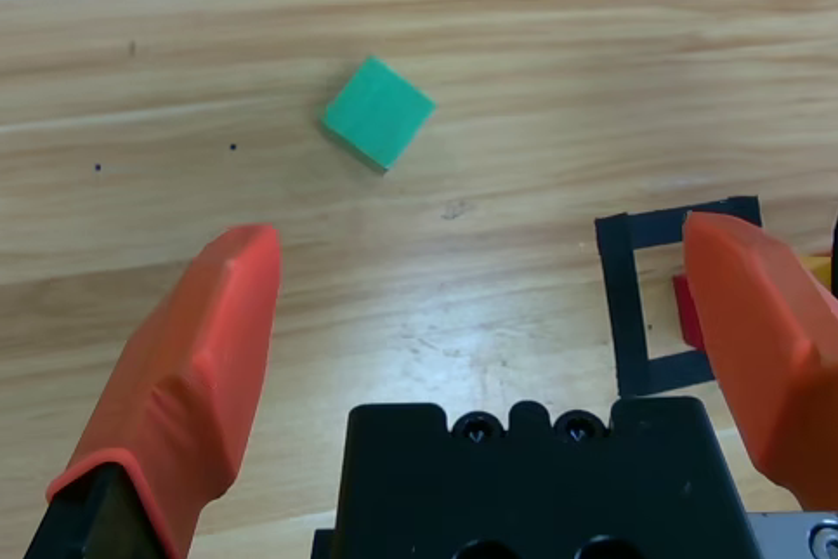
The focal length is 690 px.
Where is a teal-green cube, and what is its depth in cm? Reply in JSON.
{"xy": [379, 113], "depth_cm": 32.6}
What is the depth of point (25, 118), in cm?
33.9
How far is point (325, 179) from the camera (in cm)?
36.2
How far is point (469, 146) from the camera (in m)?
0.375
